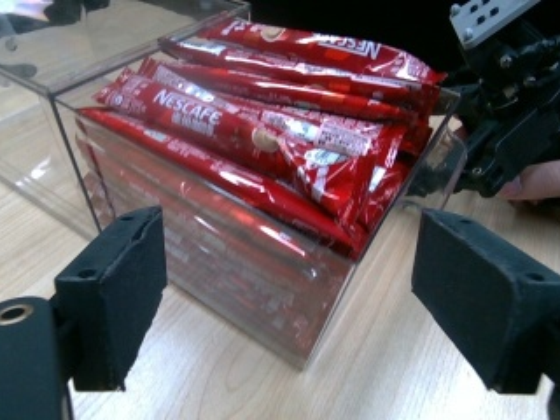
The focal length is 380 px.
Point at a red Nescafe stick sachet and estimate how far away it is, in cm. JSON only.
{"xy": [361, 56], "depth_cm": 20.3}
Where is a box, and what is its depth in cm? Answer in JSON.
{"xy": [14, 114], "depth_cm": 19.4}
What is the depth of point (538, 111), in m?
0.222
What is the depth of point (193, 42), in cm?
21.8
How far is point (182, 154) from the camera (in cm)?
16.4
